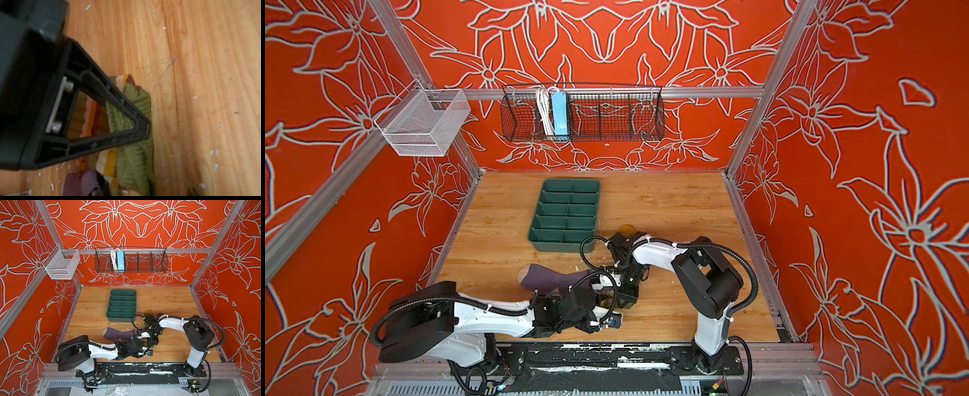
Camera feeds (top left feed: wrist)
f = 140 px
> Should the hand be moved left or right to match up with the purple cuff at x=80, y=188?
Left
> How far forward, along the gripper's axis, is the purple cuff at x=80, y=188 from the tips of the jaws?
Around 4 centimeters
